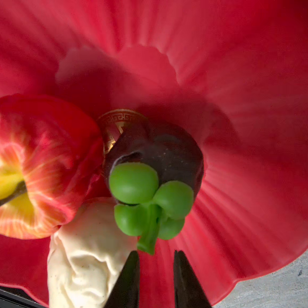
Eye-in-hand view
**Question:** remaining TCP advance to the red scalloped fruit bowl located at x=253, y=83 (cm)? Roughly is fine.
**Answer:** roughly 5 centimeters

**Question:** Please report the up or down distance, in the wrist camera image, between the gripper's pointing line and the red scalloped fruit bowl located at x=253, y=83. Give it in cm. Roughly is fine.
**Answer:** 8 centimeters up

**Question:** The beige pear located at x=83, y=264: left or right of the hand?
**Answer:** left

